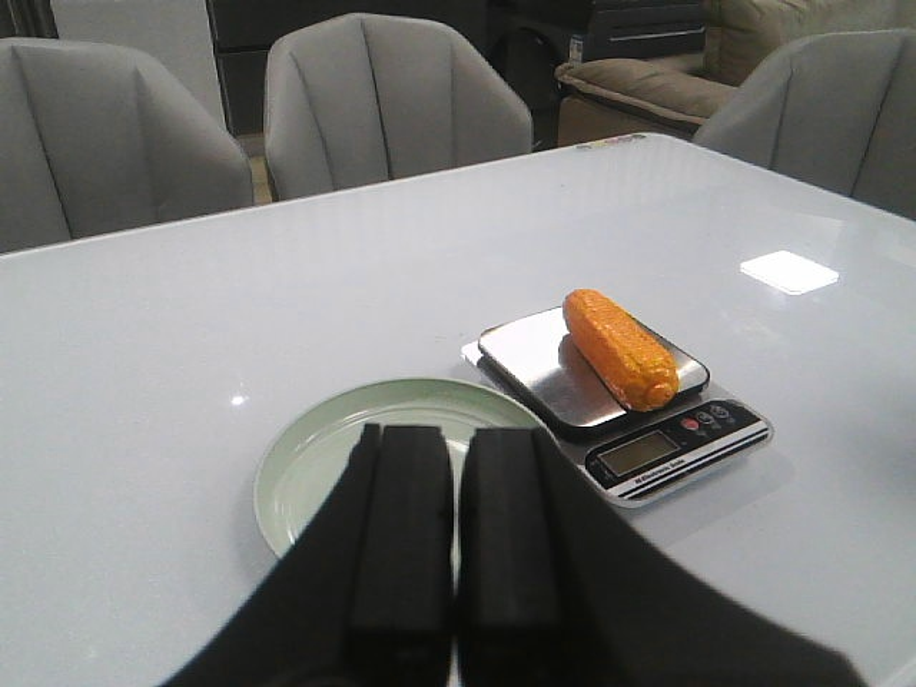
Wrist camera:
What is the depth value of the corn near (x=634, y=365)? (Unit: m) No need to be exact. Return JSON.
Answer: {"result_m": 0.47}
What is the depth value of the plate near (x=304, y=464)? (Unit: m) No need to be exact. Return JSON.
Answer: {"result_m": 0.47}
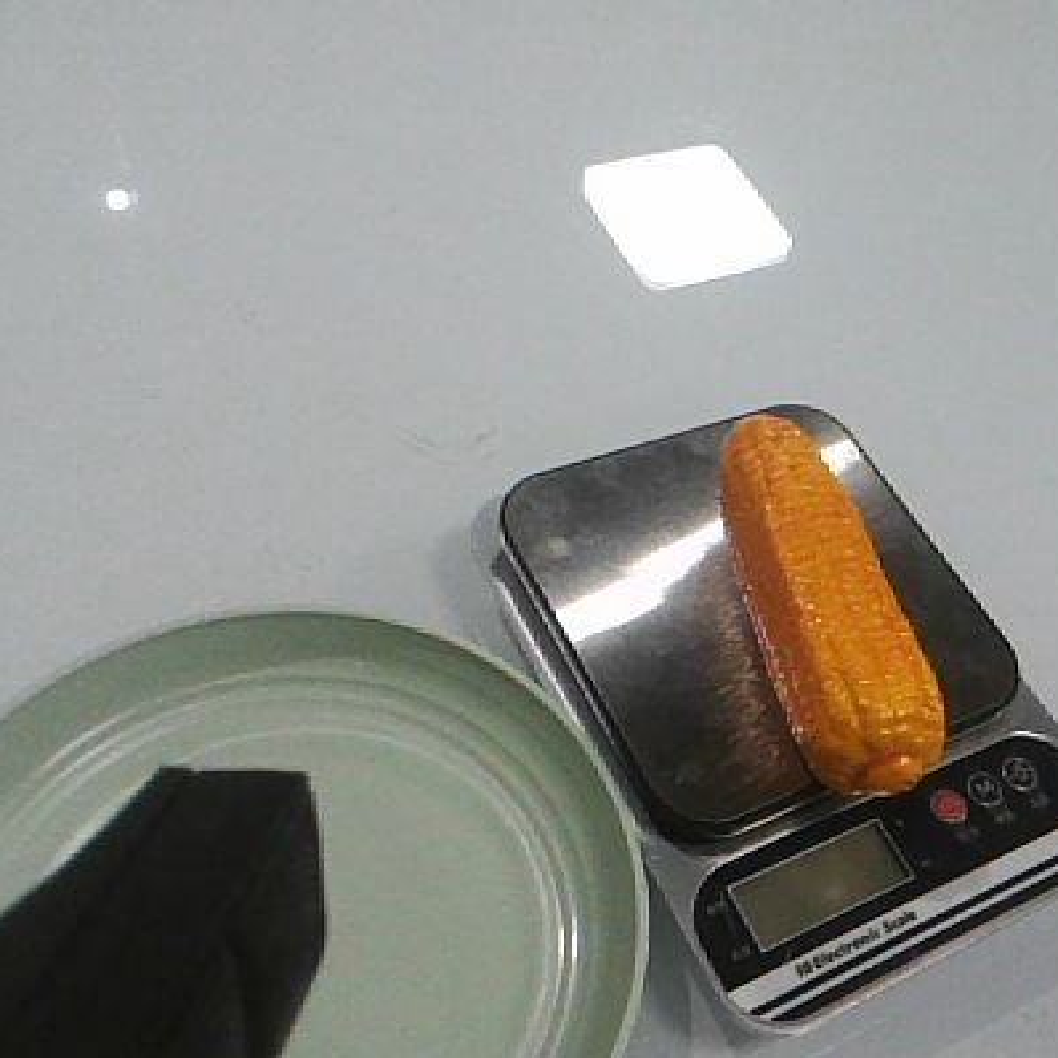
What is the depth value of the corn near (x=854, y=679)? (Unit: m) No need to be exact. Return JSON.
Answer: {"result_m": 0.36}
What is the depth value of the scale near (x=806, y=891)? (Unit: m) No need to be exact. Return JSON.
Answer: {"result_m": 0.38}
